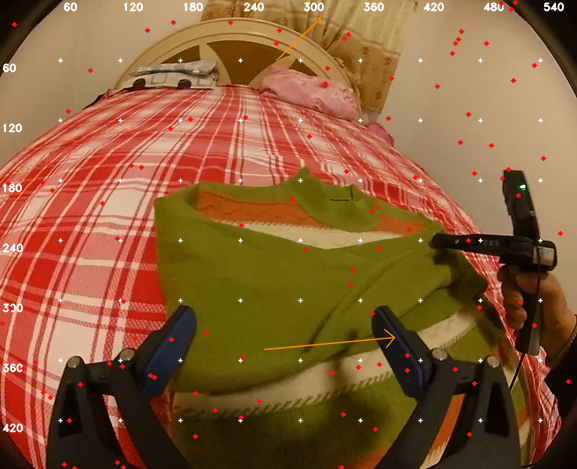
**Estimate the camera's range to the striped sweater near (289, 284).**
14.8 centimetres

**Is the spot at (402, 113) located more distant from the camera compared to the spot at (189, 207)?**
yes

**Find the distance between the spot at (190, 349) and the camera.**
10.0 centimetres

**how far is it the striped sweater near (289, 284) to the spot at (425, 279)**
15.5 centimetres

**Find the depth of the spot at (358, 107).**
138.9 centimetres

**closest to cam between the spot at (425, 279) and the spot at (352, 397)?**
the spot at (352, 397)

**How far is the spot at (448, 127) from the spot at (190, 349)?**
213.5 centimetres

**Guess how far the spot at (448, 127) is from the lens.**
125.0 centimetres

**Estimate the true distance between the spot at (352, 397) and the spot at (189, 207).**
19.3 centimetres

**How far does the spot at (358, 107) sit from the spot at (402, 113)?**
53.2 centimetres

